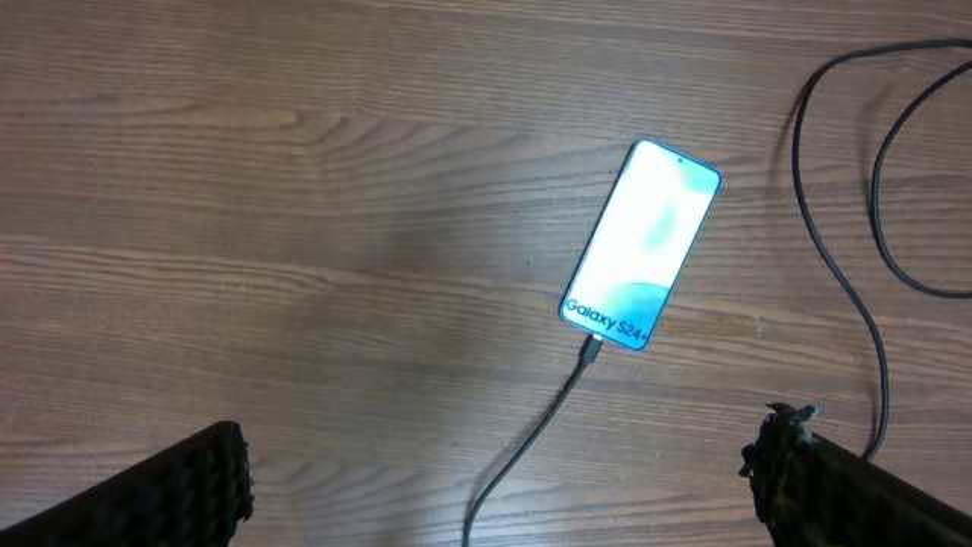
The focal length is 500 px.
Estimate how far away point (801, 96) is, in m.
0.394
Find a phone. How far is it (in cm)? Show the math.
Pixel: (659, 202)
Edge pixels: (598, 335), (682, 154)
Size in pixels = √((682 − 598)² + (335 − 154)²) = 200 px
Physical size ≈ 15.7 cm
Depth = focal length × physical size ÷ size in pixels = 500 × 15.7 ÷ 200 = 39.2 cm
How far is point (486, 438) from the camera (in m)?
0.409
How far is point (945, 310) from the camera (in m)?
0.403
